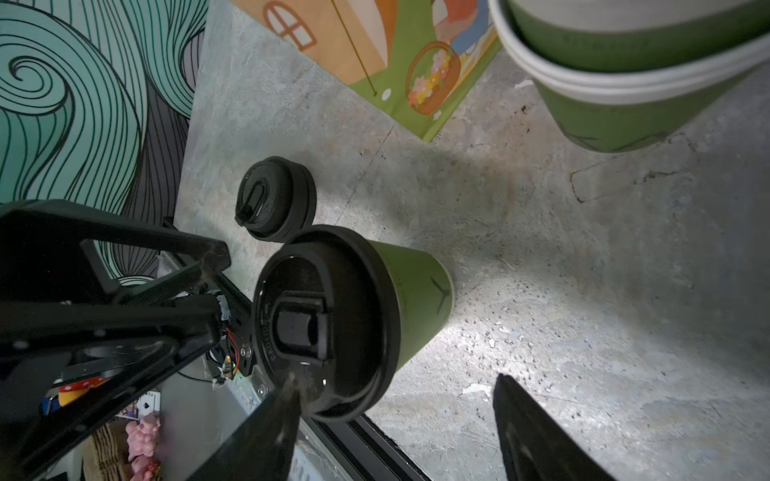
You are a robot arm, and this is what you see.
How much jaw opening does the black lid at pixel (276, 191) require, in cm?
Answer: 9.0 cm or so.
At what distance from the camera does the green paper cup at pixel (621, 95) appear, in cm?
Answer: Somewhere near 7.5 cm.
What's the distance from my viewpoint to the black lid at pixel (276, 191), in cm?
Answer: Depth: 28.0 cm.
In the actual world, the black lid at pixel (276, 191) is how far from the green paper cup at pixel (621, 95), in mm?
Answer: I get 275 mm.
